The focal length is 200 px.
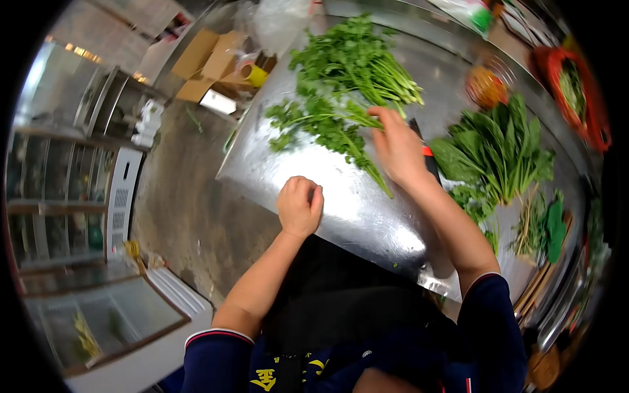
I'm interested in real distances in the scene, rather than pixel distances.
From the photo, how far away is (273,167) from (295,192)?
3.95 inches

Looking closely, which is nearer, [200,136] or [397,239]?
[397,239]

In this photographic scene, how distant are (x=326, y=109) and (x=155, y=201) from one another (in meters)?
1.89

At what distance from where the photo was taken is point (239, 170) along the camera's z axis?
452 mm

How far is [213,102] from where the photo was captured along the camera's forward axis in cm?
100.4

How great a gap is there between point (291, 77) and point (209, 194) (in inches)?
43.78

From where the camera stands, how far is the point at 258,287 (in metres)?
0.29

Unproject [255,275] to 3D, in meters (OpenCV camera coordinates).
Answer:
(-0.090, 0.130, 0.311)

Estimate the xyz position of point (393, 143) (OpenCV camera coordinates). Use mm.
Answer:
(117, -75, 257)

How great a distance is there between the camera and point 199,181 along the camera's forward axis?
1336 millimetres

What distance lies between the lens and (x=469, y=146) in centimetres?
29.3

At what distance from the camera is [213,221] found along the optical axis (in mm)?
1288

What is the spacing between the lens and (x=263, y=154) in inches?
17.55

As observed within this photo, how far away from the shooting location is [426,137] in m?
0.36

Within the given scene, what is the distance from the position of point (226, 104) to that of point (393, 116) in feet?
3.34

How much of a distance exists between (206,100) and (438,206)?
1.28 metres

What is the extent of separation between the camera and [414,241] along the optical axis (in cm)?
35.6

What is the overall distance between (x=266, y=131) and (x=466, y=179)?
46.4 cm

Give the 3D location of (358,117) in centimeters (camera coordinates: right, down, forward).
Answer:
(8.1, -13.3, 30.8)
